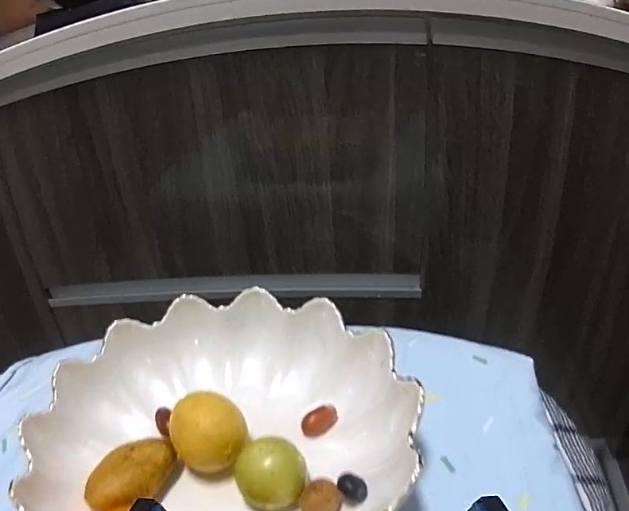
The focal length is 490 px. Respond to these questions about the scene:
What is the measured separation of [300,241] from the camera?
2.150ft

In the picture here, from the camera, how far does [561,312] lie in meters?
0.663

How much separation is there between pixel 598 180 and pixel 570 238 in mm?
93

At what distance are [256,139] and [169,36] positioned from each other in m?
0.171

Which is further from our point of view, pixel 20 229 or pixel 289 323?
pixel 20 229

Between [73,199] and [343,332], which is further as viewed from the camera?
[73,199]

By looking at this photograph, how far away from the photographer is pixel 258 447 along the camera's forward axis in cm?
29.6

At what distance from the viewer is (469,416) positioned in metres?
0.362

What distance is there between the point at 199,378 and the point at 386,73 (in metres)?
0.391

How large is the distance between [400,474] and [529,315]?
48.7 cm

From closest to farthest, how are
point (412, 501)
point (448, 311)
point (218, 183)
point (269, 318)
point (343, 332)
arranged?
point (412, 501) → point (343, 332) → point (269, 318) → point (218, 183) → point (448, 311)

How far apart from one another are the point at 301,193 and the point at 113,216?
0.874 ft

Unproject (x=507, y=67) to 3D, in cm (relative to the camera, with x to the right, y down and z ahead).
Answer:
(21.9, -23.1, 51.7)

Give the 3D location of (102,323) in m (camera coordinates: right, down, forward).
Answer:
(-0.346, 0.099, 0.742)

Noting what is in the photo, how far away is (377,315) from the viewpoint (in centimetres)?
69.5

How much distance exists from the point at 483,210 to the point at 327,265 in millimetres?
221

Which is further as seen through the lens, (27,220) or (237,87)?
(27,220)

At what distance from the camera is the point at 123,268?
2.273 ft

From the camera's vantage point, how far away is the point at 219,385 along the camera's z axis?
407 mm

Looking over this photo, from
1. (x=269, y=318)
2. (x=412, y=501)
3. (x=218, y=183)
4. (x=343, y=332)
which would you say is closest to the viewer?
(x=412, y=501)

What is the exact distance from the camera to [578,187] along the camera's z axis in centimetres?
57.3

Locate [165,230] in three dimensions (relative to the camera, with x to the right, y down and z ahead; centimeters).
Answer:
(-20.3, -4.1, 65.9)

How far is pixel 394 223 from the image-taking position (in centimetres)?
62.9
